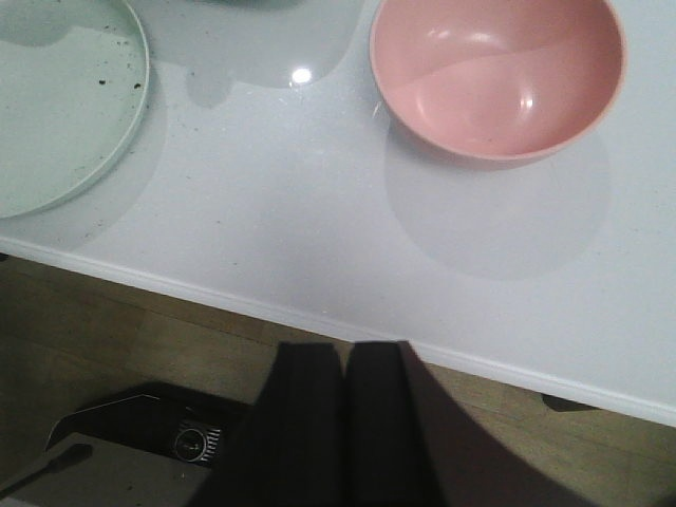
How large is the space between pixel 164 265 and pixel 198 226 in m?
0.031

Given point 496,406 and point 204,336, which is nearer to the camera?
point 496,406

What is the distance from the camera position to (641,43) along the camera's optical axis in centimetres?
34.7

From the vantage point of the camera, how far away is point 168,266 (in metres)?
0.320

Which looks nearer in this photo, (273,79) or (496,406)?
(273,79)

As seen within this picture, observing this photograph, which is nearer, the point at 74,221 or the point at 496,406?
the point at 74,221

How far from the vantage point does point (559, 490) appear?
65 millimetres

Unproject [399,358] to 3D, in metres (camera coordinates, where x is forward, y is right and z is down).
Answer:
(0.101, 0.013, 0.023)

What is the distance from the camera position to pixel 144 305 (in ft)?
3.833

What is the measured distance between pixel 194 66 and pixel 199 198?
0.316ft

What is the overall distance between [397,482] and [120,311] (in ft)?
3.965

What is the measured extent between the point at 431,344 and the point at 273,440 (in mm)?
233

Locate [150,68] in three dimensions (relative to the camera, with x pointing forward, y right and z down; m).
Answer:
(0.357, -0.126, -0.118)

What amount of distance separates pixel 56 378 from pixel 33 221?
0.973 meters

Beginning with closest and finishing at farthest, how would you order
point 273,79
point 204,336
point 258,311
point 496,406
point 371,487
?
1. point 371,487
2. point 258,311
3. point 273,79
4. point 496,406
5. point 204,336

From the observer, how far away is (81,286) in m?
1.197

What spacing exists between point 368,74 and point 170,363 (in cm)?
94.1

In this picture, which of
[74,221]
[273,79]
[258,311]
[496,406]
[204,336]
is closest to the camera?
[258,311]

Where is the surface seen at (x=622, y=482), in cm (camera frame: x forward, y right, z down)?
(96.6, 53.1, 44.4)

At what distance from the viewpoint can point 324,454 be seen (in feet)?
0.245

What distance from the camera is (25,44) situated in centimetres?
36.2

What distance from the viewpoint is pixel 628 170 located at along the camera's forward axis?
12.70 inches

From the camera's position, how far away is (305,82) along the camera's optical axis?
1.152 feet
